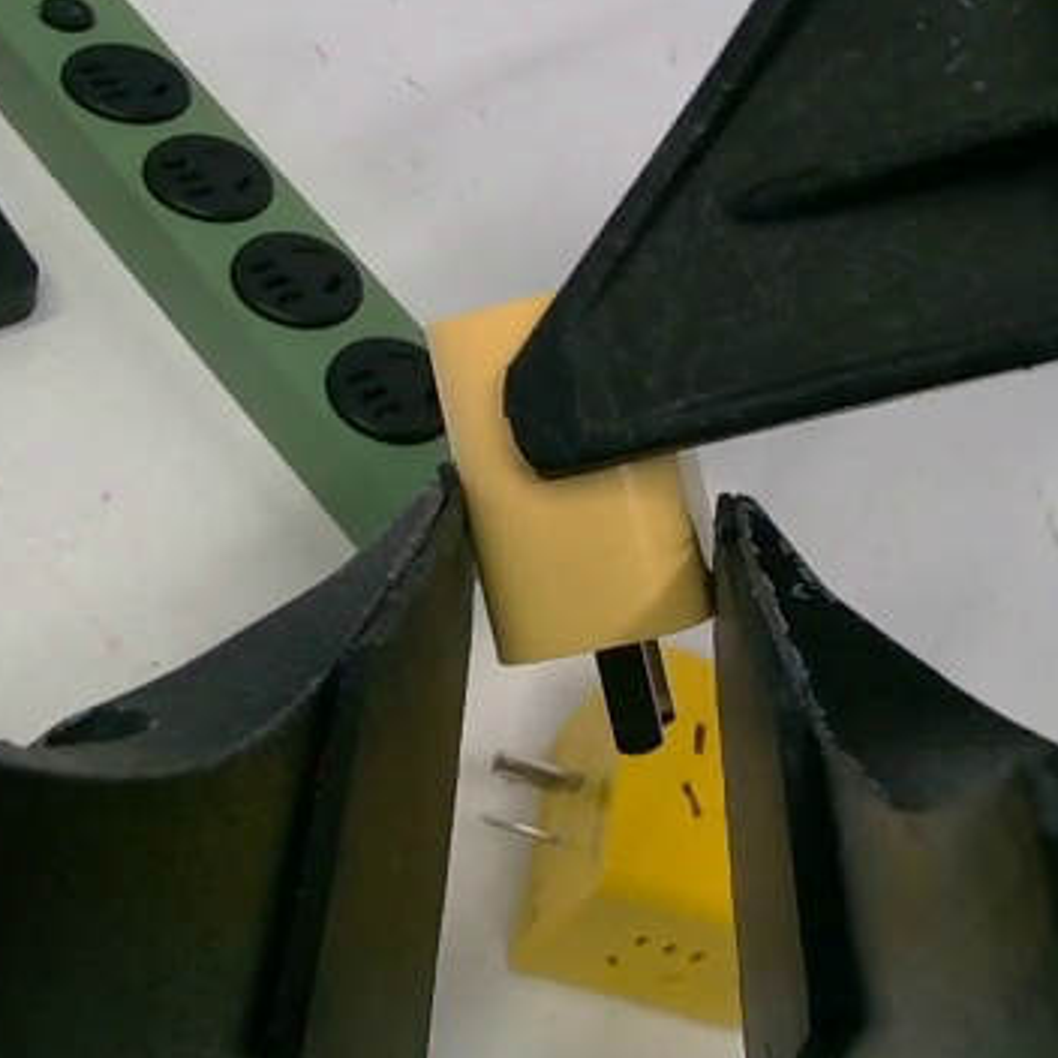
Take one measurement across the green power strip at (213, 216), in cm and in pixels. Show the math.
Real span ≈ 5.0 cm
Endpoints: (139, 278), (272, 169)
Span in pixels = √((272 - 139)² + (278 - 169)²) = 172 px
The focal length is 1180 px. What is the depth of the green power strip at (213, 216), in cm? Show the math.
Depth = focal length · real span / span in pixels = 1180 · 5.0 / 172 = 34.3 cm
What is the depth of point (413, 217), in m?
0.41
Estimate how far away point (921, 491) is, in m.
0.43
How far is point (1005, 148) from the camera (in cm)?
11.9
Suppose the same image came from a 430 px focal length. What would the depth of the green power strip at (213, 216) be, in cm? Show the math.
Depth = focal length · real span / span in pixels = 430 · 5.0 / 172 = 12.5 cm
